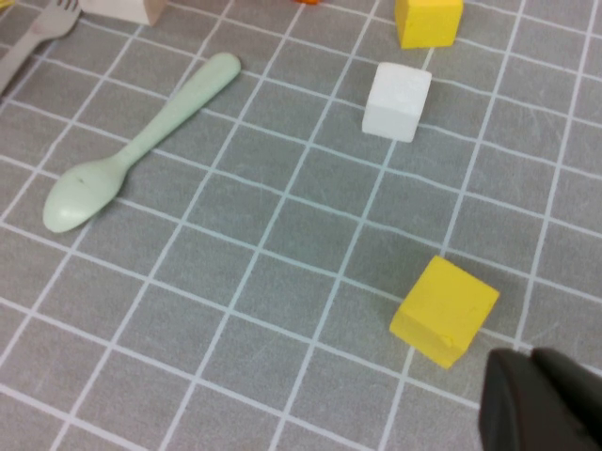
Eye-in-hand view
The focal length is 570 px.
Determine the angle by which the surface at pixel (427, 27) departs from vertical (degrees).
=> 1 degree
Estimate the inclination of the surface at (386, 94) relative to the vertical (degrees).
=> 84 degrees
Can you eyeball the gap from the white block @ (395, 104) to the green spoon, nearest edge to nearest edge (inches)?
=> 3.4 inches
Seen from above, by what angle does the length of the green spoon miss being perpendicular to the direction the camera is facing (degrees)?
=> 52 degrees
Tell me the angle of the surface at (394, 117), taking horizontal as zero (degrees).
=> 85 degrees
